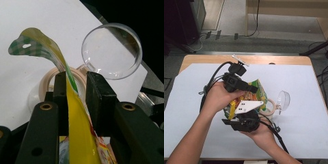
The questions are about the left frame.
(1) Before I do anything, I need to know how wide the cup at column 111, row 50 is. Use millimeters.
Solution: That'd be about 77 millimeters.
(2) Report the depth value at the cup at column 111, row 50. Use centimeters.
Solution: It's roughly 20.3 centimeters from the lens.
